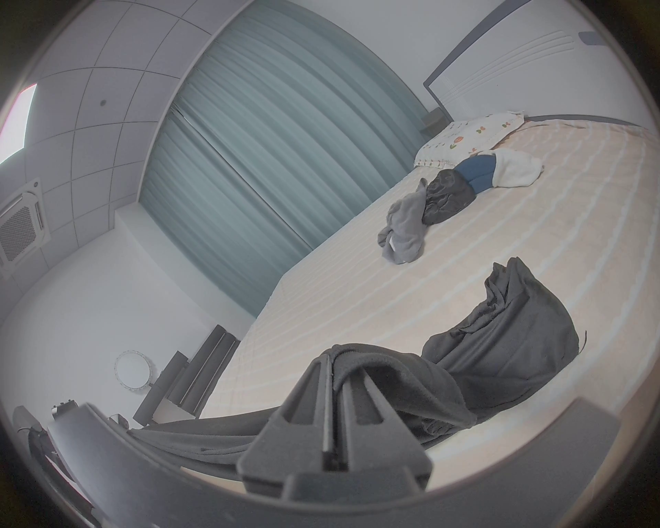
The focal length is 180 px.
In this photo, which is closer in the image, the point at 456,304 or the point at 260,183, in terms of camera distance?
the point at 456,304

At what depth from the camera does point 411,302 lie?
349 mm

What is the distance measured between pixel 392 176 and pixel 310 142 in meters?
0.77

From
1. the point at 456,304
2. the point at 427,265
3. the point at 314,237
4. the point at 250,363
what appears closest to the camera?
the point at 456,304

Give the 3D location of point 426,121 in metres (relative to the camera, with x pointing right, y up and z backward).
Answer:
(0.817, 1.203, -1.131)

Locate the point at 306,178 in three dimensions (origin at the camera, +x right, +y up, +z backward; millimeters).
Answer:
(-209, 774, -1511)

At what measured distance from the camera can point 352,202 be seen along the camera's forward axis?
1558 millimetres

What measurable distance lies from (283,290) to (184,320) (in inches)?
77.65

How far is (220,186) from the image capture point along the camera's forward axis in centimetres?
163.8

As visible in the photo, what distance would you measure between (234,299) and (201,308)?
1.724 feet

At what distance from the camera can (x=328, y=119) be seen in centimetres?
123.3

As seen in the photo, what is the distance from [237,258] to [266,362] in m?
1.80

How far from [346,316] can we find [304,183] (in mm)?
1405

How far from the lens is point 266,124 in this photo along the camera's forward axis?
4.249 feet

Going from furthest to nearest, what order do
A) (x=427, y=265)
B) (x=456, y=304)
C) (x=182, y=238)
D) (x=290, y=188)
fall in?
(x=182, y=238) → (x=290, y=188) → (x=427, y=265) → (x=456, y=304)

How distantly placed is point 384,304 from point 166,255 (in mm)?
2945

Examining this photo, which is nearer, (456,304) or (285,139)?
(456,304)

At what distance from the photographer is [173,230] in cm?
202.7

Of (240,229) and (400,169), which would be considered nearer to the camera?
(400,169)

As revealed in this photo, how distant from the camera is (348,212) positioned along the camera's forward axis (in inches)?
63.40

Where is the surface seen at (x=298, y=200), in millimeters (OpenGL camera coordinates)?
(-295, 602, -1621)

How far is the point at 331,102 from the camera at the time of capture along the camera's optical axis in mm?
1158

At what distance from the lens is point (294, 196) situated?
5.277 feet
